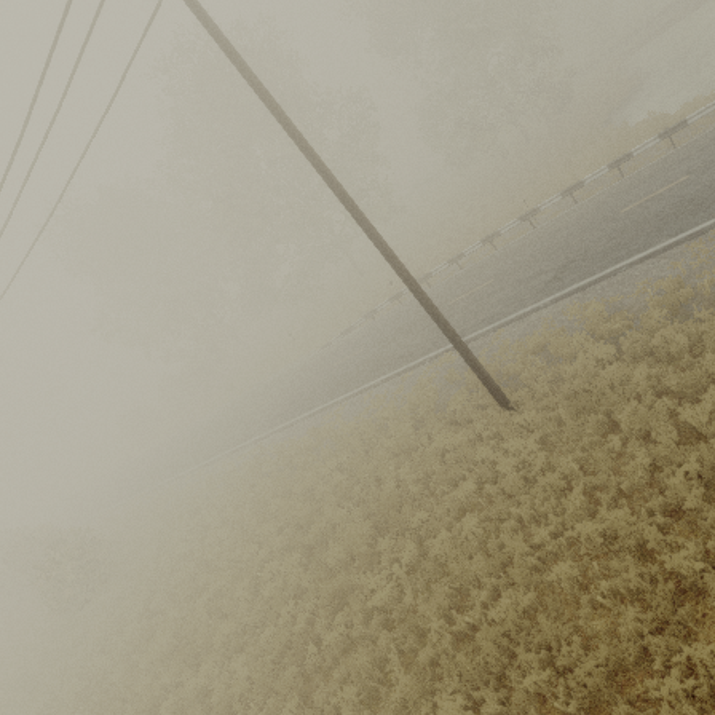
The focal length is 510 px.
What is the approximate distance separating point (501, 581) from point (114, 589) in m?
18.6

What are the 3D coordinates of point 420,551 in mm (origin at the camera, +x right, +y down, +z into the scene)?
(1413, 4255, 11034)

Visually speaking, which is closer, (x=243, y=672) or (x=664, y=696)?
(x=664, y=696)

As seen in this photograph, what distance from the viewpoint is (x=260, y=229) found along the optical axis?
33.2m

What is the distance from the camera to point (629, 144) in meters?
22.2

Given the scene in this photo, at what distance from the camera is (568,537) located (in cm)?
876

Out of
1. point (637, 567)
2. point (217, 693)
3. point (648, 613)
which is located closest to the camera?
point (648, 613)

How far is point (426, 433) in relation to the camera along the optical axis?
587 inches

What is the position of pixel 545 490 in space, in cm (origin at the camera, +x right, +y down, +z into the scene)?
(377, 267, 986)

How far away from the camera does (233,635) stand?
13391 mm

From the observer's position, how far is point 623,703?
20.2 ft

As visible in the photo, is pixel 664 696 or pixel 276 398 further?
pixel 276 398

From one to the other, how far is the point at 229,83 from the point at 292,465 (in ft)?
88.4

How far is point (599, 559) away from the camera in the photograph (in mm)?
8137

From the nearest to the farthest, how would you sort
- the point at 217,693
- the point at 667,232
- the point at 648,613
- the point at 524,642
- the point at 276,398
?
the point at 648,613 < the point at 524,642 < the point at 217,693 < the point at 667,232 < the point at 276,398

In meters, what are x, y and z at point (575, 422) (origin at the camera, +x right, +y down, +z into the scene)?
(4.80, 1.43, 10.78)

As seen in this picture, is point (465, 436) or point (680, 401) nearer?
point (680, 401)

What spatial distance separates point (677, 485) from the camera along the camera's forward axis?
7561mm

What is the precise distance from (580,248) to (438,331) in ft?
19.8
